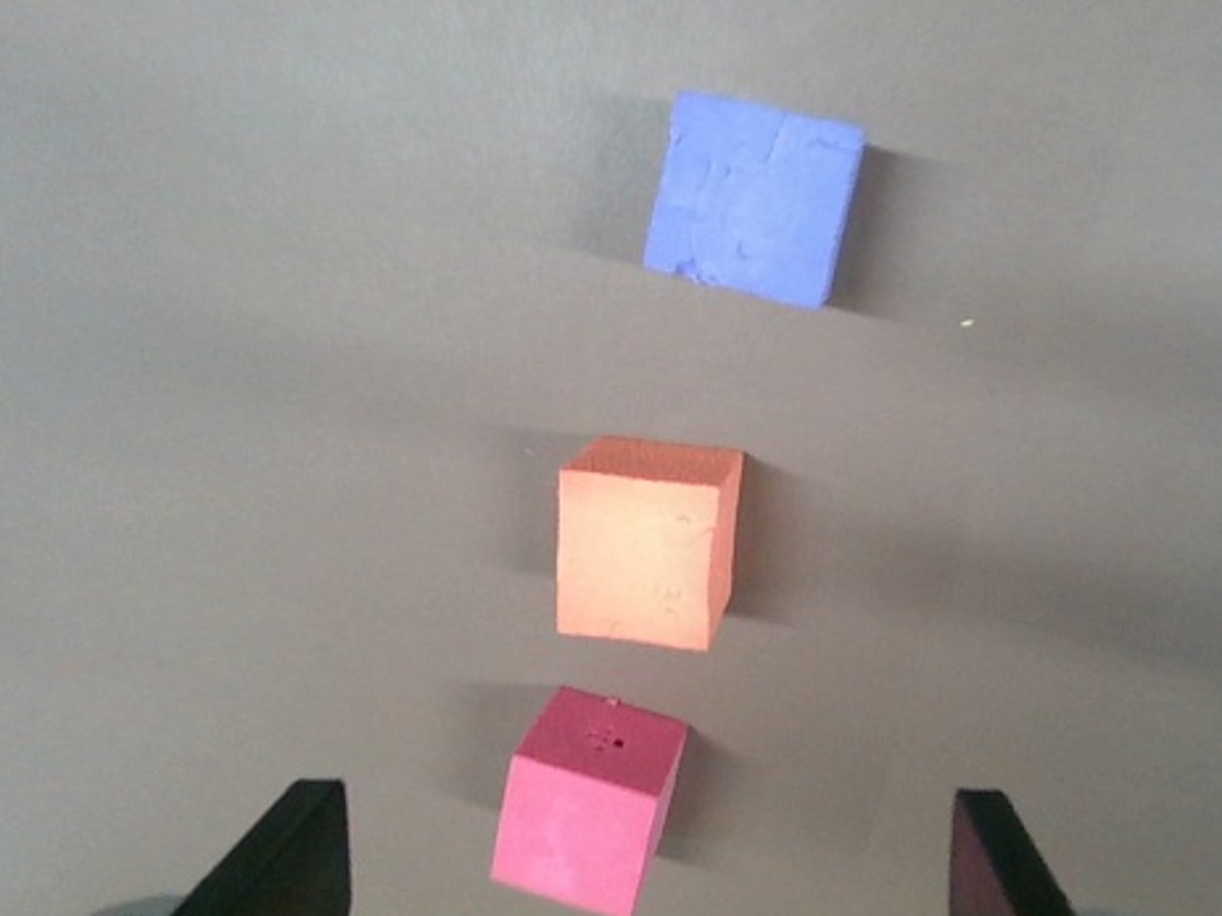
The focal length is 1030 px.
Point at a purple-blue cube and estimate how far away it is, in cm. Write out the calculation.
Pixel: (756, 178)
Edges: (663, 180), (846, 220)
Size in pixels = sqrt((846 - 663)^2 + (220 - 180)^2) = 187 px
Physical size ≈ 6.1 cm
Distance from the camera = focal length * physical size / size in pixels = 1030 * 6.1 / 187 = 33.6 cm
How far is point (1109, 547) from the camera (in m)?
0.397
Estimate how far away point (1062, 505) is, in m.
0.395
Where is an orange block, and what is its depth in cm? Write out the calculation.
Pixel: (645, 547)
Edges: (635, 641), (654, 441)
Size in pixels = sqrt((654 - 635)^2 + (641 - 441)^2) = 201 px
Physical size ≈ 7.8 cm
Distance from the camera = focal length * physical size / size in pixels = 1030 * 7.8 / 201 = 40.0 cm
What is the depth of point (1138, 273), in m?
0.371
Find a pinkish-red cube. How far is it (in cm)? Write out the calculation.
Pixel: (592, 772)
Edges: (552, 899), (618, 701)
Size in pixels = sqrt((618 - 552)^2 + (899 - 701)^2) = 209 px
Physical size ≈ 8.2 cm
Distance from the camera = focal length * physical size / size in pixels = 1030 * 8.2 / 209 = 40.4 cm
